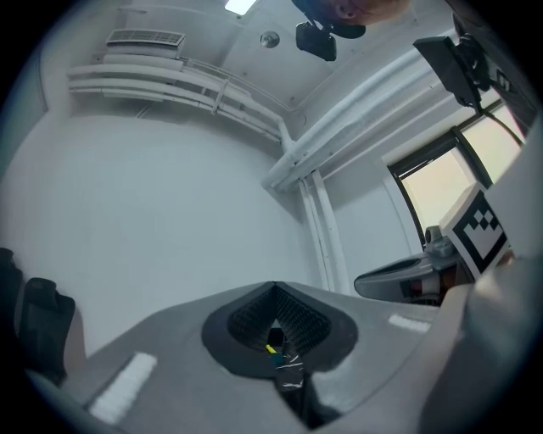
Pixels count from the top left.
(1) How far is it from the spot at 216,135 over to the spot at 171,155? (Unit: inches) Leave out the unit.
Solution: 24.2
(2) How far apart, point to point, are the spot at 211,114 and the spot at 177,263? (Unit: inches) Leave out the unit.
Solution: 71.7
(3) What's the as-the-crow-flies distance from the spot at 345,210 to the spot at 288,150? (Unit: inches) Leave out the unit.
Solution: 30.2
(4) distance camera the spot at 345,210
(Unit: inches) Leave out the unit.
Solution: 44.2
(5) Let me know the depth of the spot at 216,135. (Unit: inches) Leave out the unit.
Solution: 50.3
